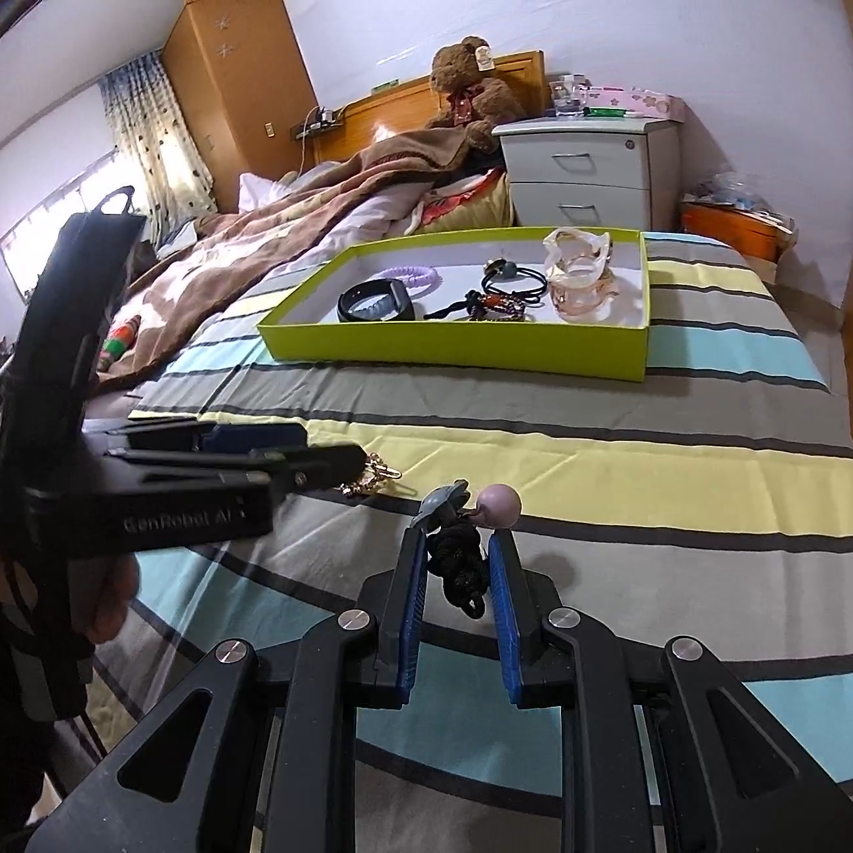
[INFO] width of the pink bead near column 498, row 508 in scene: 1.4 cm
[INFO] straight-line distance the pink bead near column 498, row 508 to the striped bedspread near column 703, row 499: 9.2 cm
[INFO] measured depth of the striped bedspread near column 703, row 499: 14.4 cm
